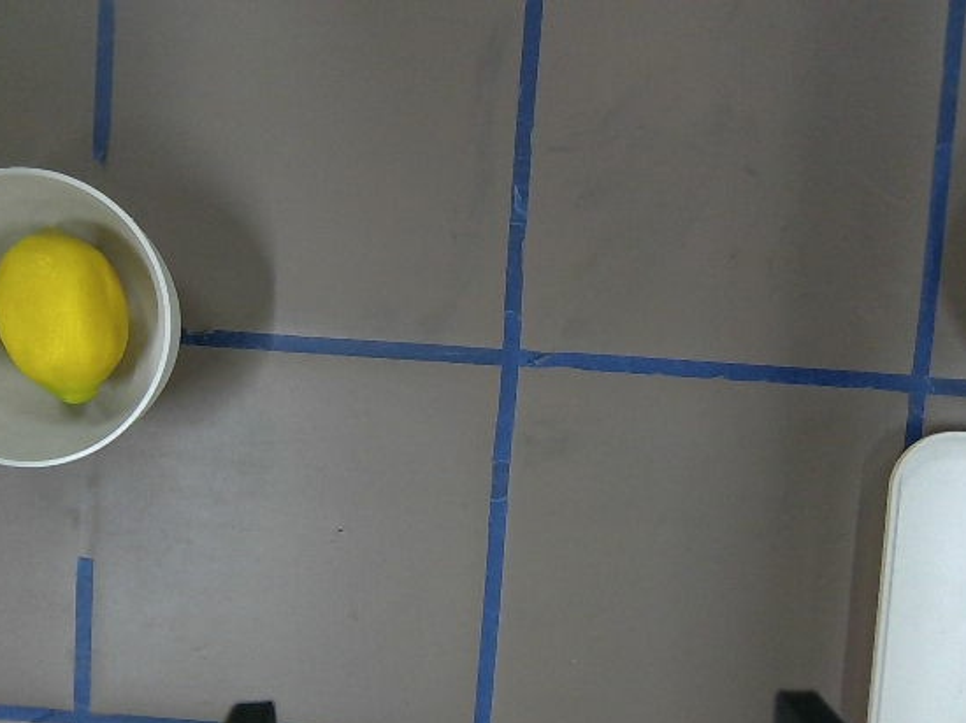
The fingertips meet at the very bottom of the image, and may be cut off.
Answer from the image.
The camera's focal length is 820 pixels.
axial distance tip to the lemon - 0.273 m.
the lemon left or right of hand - Left.
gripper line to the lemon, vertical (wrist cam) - Up by 0.085 m.
